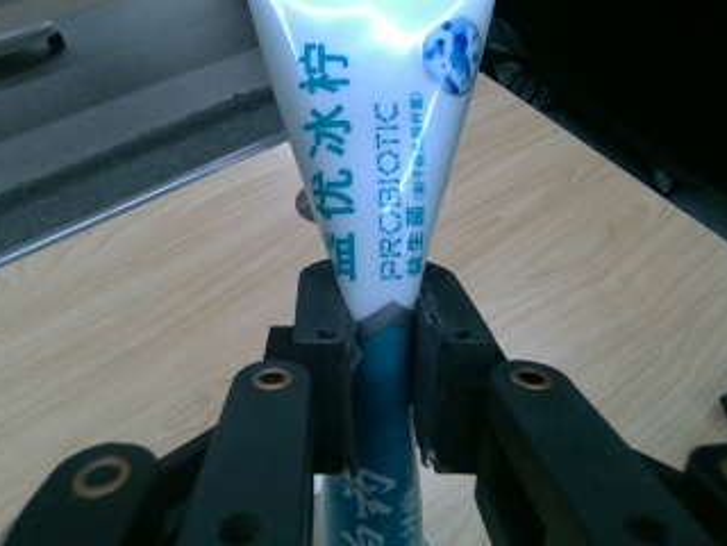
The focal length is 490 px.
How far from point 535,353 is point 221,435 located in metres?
0.33

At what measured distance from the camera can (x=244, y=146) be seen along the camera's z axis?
54.16 inches

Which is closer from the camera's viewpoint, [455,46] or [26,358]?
[455,46]

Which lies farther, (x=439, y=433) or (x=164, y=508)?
(x=439, y=433)

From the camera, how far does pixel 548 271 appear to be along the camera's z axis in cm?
39.5

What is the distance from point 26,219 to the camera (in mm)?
1184

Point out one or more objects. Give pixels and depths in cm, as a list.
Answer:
- toothpaste tube (375,160): 7.9 cm

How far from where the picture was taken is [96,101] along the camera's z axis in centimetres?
142.1

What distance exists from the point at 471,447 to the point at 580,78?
1.35 metres

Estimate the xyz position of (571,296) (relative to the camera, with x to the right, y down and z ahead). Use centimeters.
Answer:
(15.5, 1.8, 38.3)

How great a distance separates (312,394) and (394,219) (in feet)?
0.10

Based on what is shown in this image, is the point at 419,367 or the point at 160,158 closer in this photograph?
the point at 419,367

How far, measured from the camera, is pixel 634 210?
0.44 metres

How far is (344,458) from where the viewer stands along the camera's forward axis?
0.272ft

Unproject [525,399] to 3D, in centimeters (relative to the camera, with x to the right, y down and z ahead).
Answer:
(2.2, 1.7, 6.9)

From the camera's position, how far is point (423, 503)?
291 millimetres

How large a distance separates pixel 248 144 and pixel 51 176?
53.5cm

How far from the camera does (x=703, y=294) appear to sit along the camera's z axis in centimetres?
39.1
